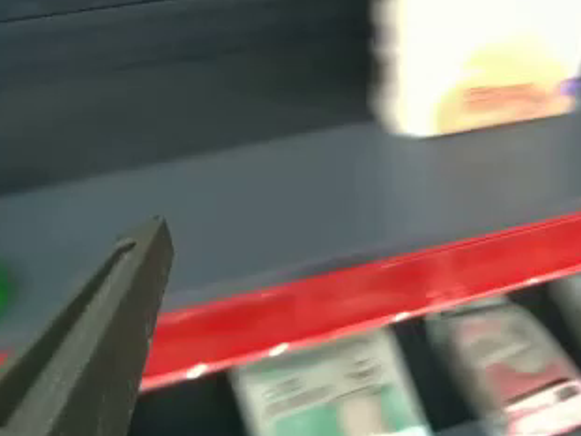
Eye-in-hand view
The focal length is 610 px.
distance from camera to the point at (467, 81)? Measure in millimetres. Just the number. 415
How do the point at (258, 197) and the point at (60, 53) compare, which is closer to the camera? point at (258, 197)
Tell me the distance between the camera and the point at (284, 311). Measure in millimetres. Just the number. 359
The point at (297, 145) or the point at (316, 326): which one is farther away from the camera? point at (297, 145)
Does the gap between the lens and the point at (544, 199) exceed 600 millimetres? no
